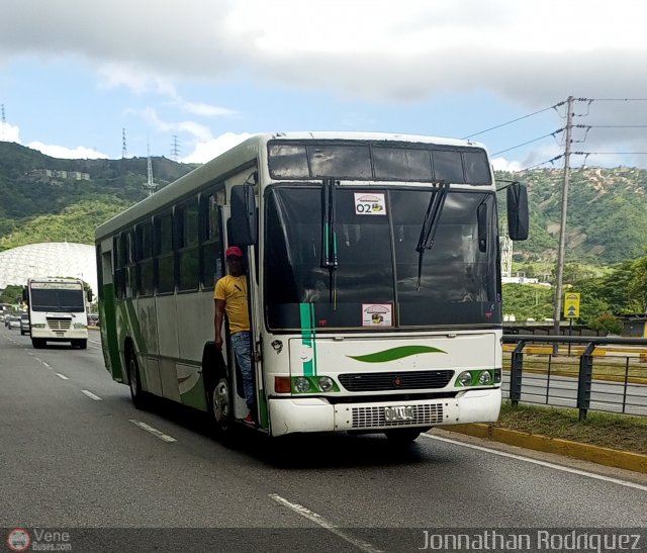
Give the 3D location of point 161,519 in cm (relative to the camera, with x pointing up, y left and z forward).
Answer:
(-176, 118, 648)

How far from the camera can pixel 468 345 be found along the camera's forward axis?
28.5 ft

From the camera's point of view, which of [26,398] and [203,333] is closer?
[203,333]

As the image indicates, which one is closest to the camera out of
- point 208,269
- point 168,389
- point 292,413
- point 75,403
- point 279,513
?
point 279,513

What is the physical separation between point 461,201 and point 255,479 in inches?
131

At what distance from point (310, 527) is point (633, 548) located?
2124 mm

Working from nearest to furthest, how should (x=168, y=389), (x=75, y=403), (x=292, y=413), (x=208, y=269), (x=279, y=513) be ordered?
(x=279, y=513) < (x=292, y=413) < (x=208, y=269) < (x=168, y=389) < (x=75, y=403)

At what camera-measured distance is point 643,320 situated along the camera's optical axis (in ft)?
207

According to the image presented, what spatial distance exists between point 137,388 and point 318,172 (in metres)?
7.17

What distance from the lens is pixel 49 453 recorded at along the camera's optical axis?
9.68m

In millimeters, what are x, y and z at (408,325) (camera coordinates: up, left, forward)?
(-457, -805, 8438)

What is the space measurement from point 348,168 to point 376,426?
8.07 ft

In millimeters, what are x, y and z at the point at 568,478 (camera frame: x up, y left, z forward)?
(-1826, -2214, 8086)

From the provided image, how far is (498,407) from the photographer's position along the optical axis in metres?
8.89

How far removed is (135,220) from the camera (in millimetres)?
13805

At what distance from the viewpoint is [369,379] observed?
8312mm

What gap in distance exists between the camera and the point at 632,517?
21.5ft

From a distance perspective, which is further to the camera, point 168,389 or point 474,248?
point 168,389

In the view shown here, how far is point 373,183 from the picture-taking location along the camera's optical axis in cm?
860

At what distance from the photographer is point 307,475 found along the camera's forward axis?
324 inches

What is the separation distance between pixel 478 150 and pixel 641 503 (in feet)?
12.7

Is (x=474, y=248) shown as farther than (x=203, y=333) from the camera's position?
No

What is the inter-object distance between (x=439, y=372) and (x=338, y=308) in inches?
46.9
